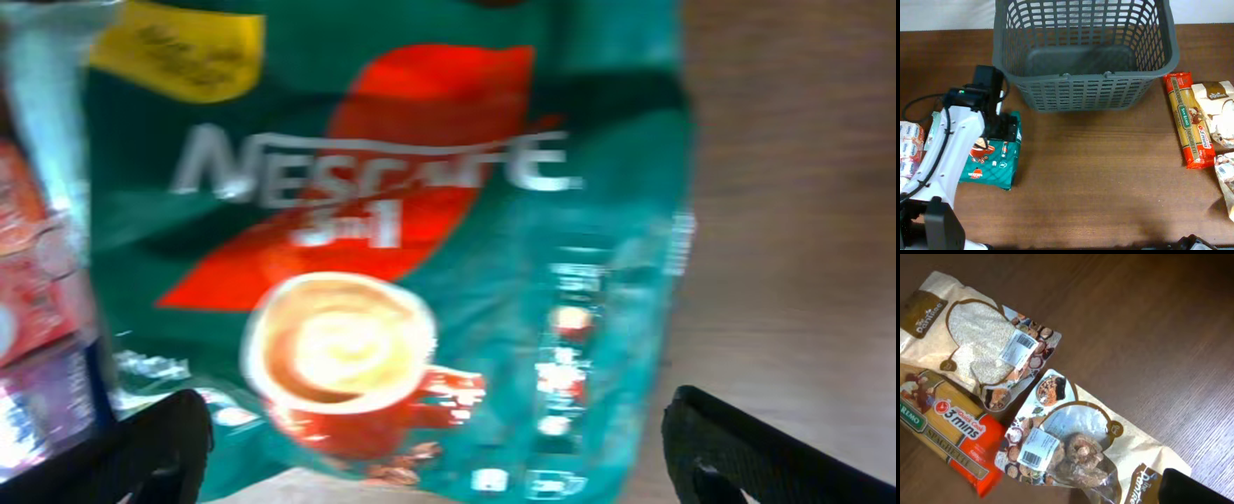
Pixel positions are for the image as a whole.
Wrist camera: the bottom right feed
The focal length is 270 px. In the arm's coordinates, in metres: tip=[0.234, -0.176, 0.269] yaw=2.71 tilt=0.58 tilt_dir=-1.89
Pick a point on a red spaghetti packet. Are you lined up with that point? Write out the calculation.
Red spaghetti packet: pixel (924, 414)
Spot straight below the gripper: (1044, 440)
Gap right in the picture ~ -0.158 m
Gap up in the picture ~ 0.033 m
Picture right, in the arm's axes = (cos(yaw), sin(yaw)) = (cos(2.71), sin(2.71)) = (-0.908, 0.418)
Picture up, in the arm's axes = (-sin(yaw), cos(yaw)) = (-0.418, -0.908)
Move = gap right * picture right + gap up * picture up = -0.158 * (-0.908, 0.418) + 0.033 * (-0.418, -0.908) = (0.130, -0.096) m
Goal = tip + move = (0.234, -0.176) + (0.130, -0.096) = (0.364, -0.272) m
Length of the move = sqrt(0.130**2 + (-0.096)**2) = 0.162 m
Lined up (within 0.02 m)? 0.162 >= 0.02, so no
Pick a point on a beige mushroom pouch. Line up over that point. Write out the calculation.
Beige mushroom pouch: pixel (1072, 445)
Spot straight below the gripper: (1044, 440)
Gap right in the picture ~ 0.037 m
Gap up in the picture ~ -0.006 m
Picture right, in the arm's axes = (cos(yaw), sin(yaw)) = (cos(2.71), sin(2.71)) = (-0.908, 0.418)
Picture up, in the arm's axes = (-sin(yaw), cos(yaw)) = (-0.418, -0.908)
Move = gap right * picture right + gap up * picture up = 0.037 * (-0.908, 0.418) + (-0.006) * (-0.418, -0.908) = (-0.031, 0.021) m
Goal = tip + move = (0.234, -0.176) + (-0.031, 0.021) = (0.203, -0.155) m
Length of the move = sqrt((-0.031)**2 + 0.021**2) = 0.037 m
Lined up before the move (within 0.02 m)? 0.037 >= 0.02, so no
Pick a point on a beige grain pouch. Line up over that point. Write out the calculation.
Beige grain pouch: pixel (970, 340)
Spot straight below the gripper: (1044, 440)
Gap right in the picture ~ -0.103 m
Gap up in the picture ~ 0.136 m
Picture right, in the arm's axes = (cos(yaw), sin(yaw)) = (cos(2.71), sin(2.71)) = (-0.908, 0.418)
Picture up, in the arm's axes = (-sin(yaw), cos(yaw)) = (-0.418, -0.908)
Move = gap right * picture right + gap up * picture up = -0.103 * (-0.908, 0.418) + 0.136 * (-0.418, -0.908) = (0.037, -0.167) m
Goal = tip + move = (0.234, -0.176) + (0.037, -0.167) = (0.271, -0.343) m
Length of the move = sqrt(0.037**2 + (-0.167)**2) = 0.171 m
Lined up before the move (within 0.02 m)? 0.171 >= 0.02, so no
